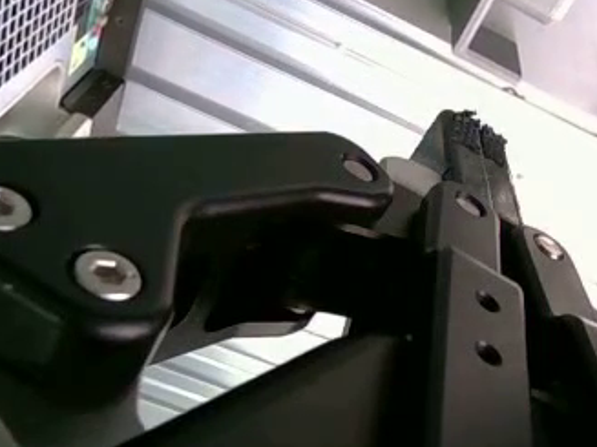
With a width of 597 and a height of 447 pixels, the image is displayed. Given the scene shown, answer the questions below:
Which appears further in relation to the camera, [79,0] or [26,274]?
[79,0]

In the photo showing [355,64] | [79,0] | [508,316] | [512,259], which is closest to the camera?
[508,316]

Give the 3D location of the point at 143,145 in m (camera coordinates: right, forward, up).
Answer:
(-0.020, 0.101, 0.010)

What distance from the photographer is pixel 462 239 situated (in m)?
0.115

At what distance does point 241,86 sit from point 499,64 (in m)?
0.133

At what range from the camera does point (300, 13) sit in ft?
1.166

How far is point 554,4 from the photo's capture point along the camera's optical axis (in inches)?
7.56

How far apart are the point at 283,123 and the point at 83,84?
97 millimetres

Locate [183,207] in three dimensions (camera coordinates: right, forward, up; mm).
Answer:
(-14, 93, 2)

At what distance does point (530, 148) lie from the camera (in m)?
0.373

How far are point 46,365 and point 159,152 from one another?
36 mm

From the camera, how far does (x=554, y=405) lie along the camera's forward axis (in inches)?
3.85

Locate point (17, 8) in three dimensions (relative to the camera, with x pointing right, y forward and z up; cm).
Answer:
(-9.1, 26.0, 7.0)

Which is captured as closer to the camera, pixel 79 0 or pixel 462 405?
pixel 462 405

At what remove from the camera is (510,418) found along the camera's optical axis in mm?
79

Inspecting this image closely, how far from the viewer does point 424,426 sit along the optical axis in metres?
0.074

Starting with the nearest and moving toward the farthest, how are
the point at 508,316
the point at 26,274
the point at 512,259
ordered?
the point at 26,274, the point at 508,316, the point at 512,259

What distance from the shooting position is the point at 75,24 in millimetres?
321

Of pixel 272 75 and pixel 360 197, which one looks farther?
pixel 272 75

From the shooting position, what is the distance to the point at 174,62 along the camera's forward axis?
1.246 feet

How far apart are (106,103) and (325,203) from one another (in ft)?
0.872

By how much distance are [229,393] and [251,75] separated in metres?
0.312
